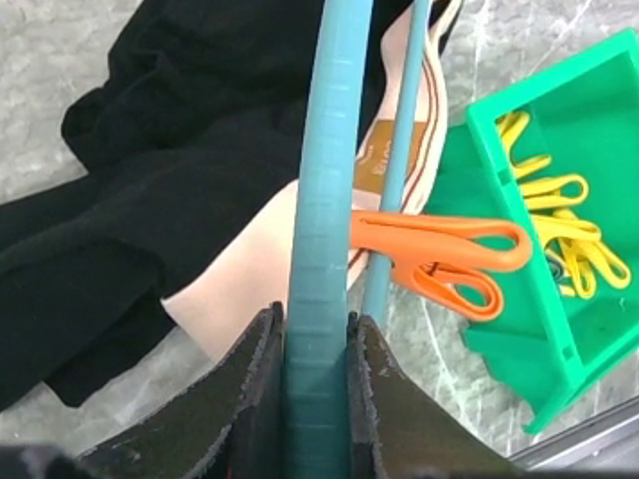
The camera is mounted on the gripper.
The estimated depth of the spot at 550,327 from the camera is 32.0 centimeters.
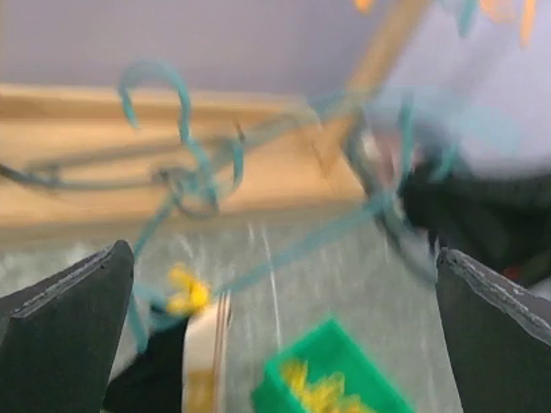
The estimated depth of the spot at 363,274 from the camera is 81.9 centimeters.
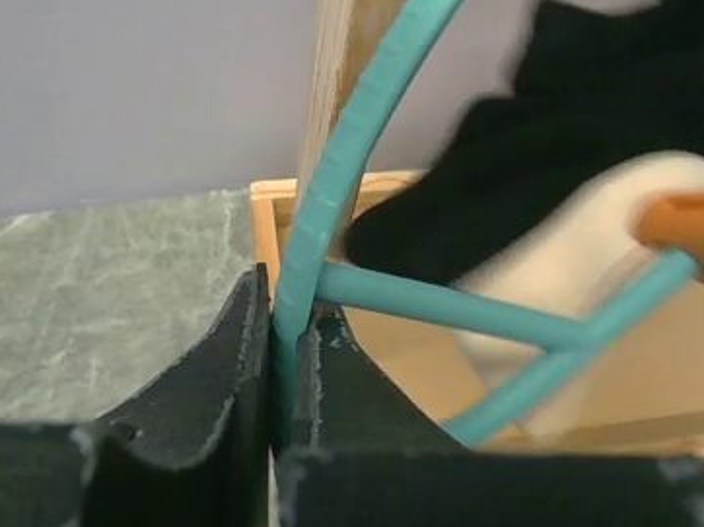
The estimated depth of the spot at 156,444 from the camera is 7.3 centimeters.
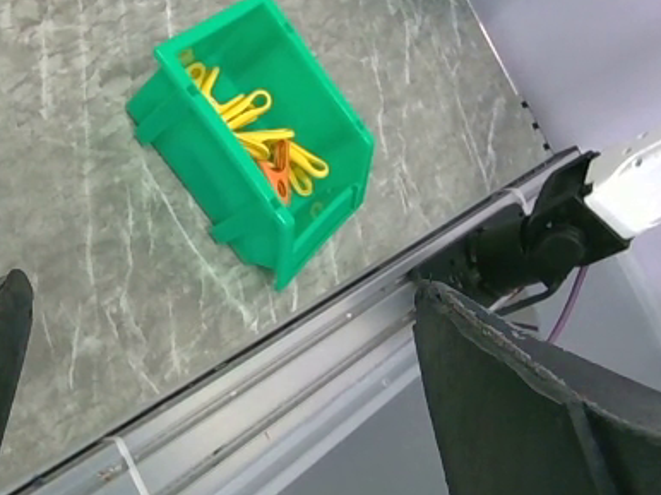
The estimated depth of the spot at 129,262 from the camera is 43.6 centimeters.
